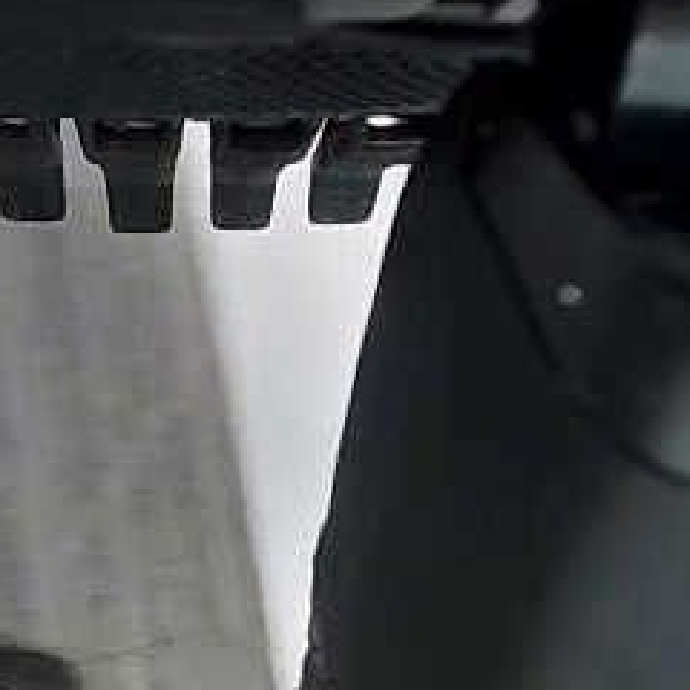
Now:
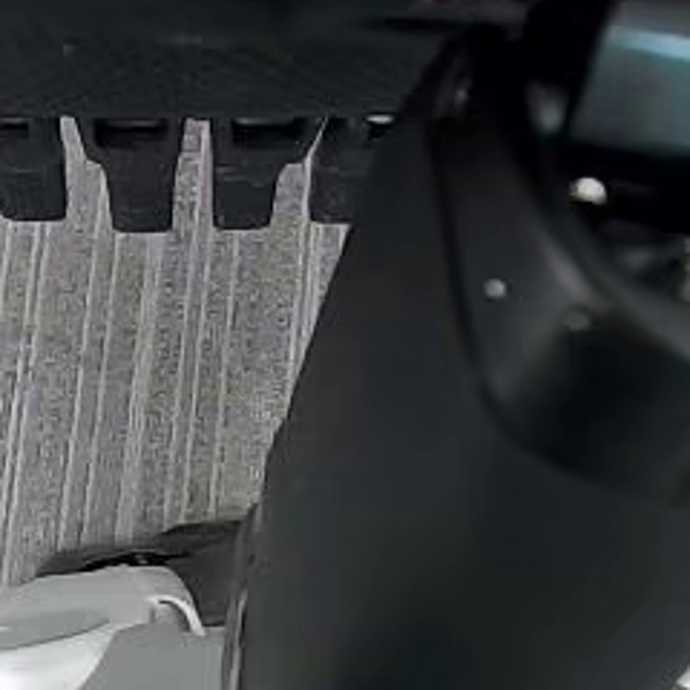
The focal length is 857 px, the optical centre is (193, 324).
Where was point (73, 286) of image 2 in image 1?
out of view
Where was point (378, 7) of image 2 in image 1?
on the gripper
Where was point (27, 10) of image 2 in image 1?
on the gripper
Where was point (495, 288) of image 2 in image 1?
on the gripper
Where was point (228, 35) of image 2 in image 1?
on the gripper
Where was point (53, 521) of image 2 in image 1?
out of view
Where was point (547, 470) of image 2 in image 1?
on the gripper
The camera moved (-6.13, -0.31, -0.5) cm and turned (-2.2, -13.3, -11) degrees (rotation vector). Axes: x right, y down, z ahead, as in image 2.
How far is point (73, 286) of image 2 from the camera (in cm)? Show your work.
Same point in image 1: out of view, so can't triangulate
Depth ~ 60.4 cm
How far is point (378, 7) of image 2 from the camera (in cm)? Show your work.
Same point in image 1: it moves with the camera, so can't triangulate
Depth ~ 5.7 cm
